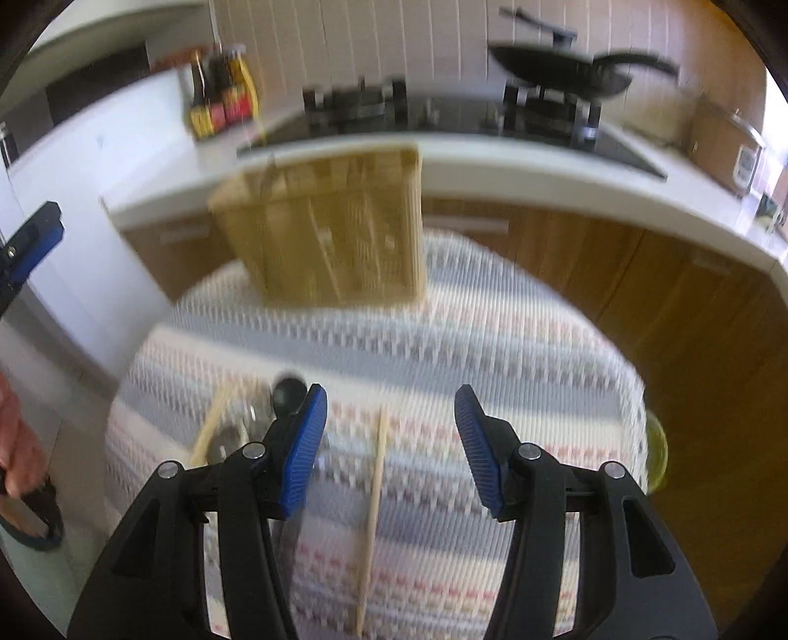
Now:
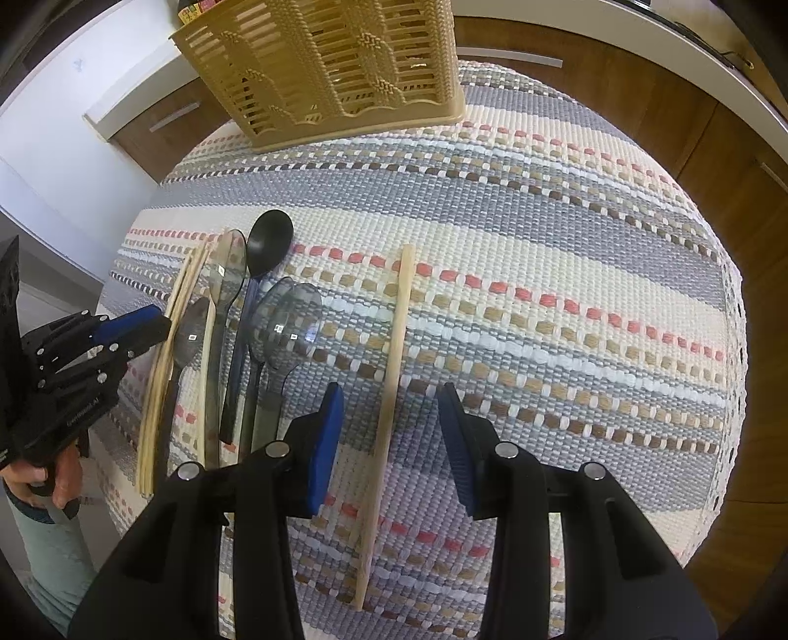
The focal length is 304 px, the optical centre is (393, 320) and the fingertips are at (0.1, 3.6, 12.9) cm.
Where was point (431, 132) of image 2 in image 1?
[401, 311]
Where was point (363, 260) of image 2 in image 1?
[355, 413]
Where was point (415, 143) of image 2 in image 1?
[389, 322]
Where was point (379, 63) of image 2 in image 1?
[367, 263]
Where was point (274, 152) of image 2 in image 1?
[282, 310]
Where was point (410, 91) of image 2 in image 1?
[388, 282]
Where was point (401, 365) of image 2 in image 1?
[381, 482]
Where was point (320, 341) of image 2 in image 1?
[328, 465]
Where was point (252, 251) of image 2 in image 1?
[278, 401]
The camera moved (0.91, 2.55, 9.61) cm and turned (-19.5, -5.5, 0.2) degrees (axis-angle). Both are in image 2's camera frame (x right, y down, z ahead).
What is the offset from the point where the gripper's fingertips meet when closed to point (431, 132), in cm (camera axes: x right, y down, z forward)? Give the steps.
Match in image 1: (401, 311)
Lens distortion: too large to triangulate
Depth by eye ~ 18.6 cm
Right of the camera ~ 2.7 cm
Down from the camera ~ -13.5 cm
From the fingertips = (right, down, depth) - fingertips = (2.7, -13.5, 18.6) - (0.1, 3.6, 12.9) = (2.6, -17.1, 5.7) cm
If I closed now, would that point be between the fingertips? no
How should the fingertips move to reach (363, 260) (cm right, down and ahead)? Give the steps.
Match in image 1: (355, 413)
Lens distortion: too large to triangulate
Depth by eye ~ 16.5 cm
Right of the camera = (x - centre x) * depth / focal length = (363 - 393) * 16.5 / 304 = -1.6 cm
Down from the camera = (y - centre y) * depth / focal length = (260 - 320) * 16.5 / 304 = -3.3 cm
From the fingertips = (right, down, depth) - fingertips = (-1.6, -3.3, 16.5) - (0.1, 3.6, 12.9) = (-1.7, -6.9, 3.6) cm
If I closed now, would that point be between the fingertips? no
